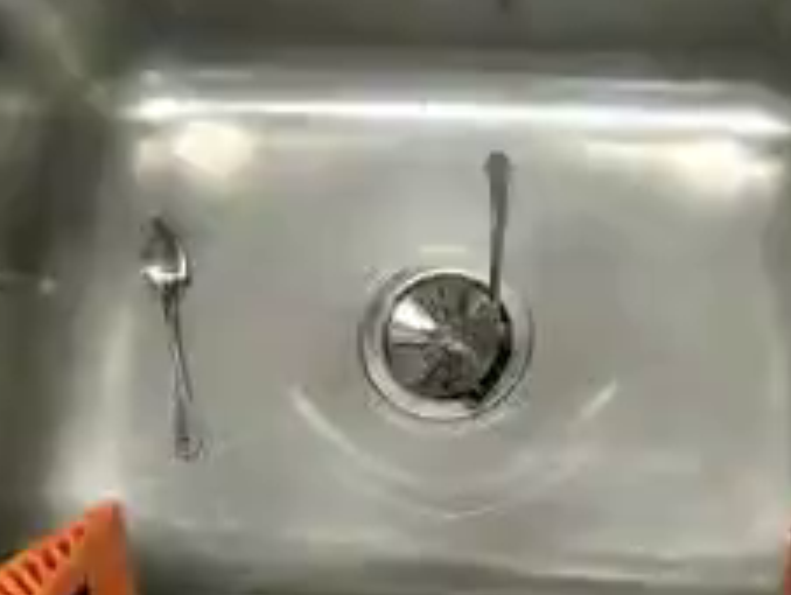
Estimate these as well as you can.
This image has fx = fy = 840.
Input: Judging by the image, how wide do you think the drain is? No need to be exact.
Output: Roughly 11 centimeters.
Input: What distance separates the drain from the camera? No need to be exact.
Output: 55 centimeters.
